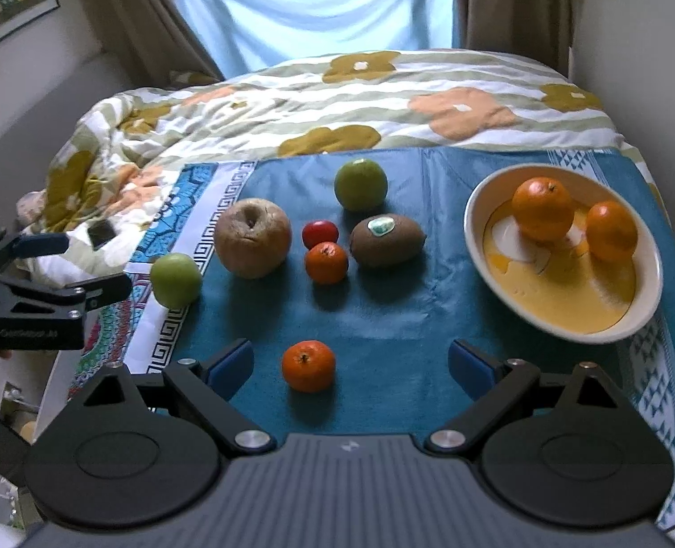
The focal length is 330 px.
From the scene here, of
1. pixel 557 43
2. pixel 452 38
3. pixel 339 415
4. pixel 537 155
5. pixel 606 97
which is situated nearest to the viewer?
pixel 339 415

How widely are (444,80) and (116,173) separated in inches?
42.64

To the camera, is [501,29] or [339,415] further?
[501,29]

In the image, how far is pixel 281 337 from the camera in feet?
0.90

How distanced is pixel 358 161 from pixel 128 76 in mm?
1761

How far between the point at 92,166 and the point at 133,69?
0.93 meters

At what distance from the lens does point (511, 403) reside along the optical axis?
6.8 cm

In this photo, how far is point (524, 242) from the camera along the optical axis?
27.4 cm

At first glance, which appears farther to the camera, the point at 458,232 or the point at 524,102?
the point at 524,102

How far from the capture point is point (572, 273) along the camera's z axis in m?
0.24

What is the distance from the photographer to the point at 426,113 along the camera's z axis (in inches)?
30.55

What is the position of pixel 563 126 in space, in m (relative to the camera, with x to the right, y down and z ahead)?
(0.591, -0.384, 0.660)

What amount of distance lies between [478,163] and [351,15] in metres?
1.36

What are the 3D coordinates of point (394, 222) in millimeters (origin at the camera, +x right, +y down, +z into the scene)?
(48, -43, 277)

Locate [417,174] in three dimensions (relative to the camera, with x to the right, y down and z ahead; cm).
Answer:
(9.1, -11.4, 36.4)

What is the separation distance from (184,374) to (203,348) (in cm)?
21.5

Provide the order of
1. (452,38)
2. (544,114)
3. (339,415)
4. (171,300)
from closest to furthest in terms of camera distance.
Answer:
(339,415), (171,300), (544,114), (452,38)

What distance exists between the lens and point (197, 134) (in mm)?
972

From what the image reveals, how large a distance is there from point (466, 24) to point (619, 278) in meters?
1.42

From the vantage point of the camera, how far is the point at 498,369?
0.09 meters

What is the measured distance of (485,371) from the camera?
99 mm

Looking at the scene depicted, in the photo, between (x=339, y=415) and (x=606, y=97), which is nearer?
(x=339, y=415)

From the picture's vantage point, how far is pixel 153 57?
1.29m
